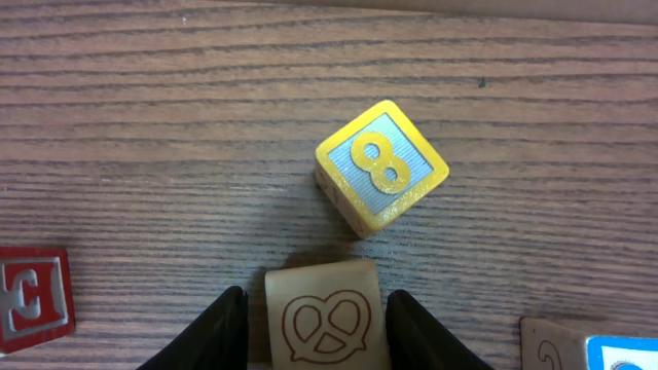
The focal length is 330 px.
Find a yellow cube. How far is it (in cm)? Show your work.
Position in the image: (380, 165)
Edge pixels: (344, 127), (408, 207)
Apparent size = √((408 - 344)² + (207 - 127)²) = 102 px
Actual size ≈ 2.9 cm
Distance from the camera = focal length · actual size / apparent size = 330 · 2.9 / 102 = 9.4 cm
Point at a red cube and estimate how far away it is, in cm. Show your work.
Position in the image: (37, 319)
Edge pixels: (37, 248), (37, 344)
Apparent size = 344 - 248 = 96 px
Actual size ≈ 2.9 cm
Distance from the camera = focal length · actual size / apparent size = 330 · 2.9 / 96 = 10.0 cm
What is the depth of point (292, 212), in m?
0.123
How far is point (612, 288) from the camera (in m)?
0.118
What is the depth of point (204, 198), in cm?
12.3
